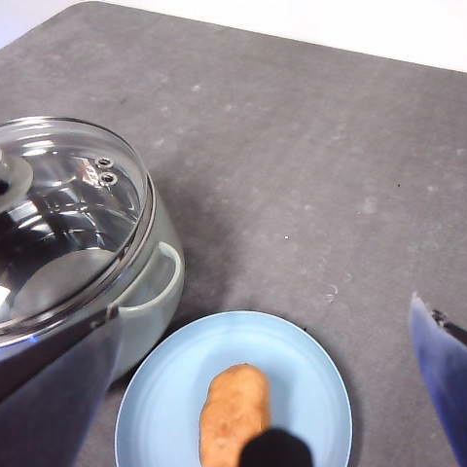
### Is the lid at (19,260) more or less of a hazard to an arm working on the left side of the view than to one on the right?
More.

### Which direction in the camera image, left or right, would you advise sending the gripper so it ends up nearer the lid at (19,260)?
Left.

